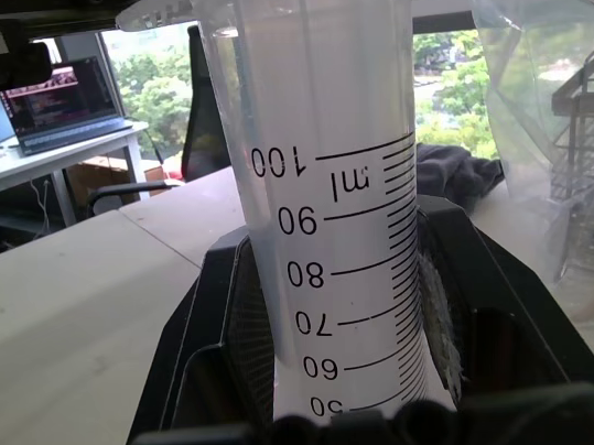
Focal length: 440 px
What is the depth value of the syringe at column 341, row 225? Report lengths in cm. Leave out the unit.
7.4

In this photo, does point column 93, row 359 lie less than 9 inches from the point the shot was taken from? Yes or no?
no

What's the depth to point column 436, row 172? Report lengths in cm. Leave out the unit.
44.0

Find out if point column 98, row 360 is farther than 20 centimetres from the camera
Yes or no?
yes

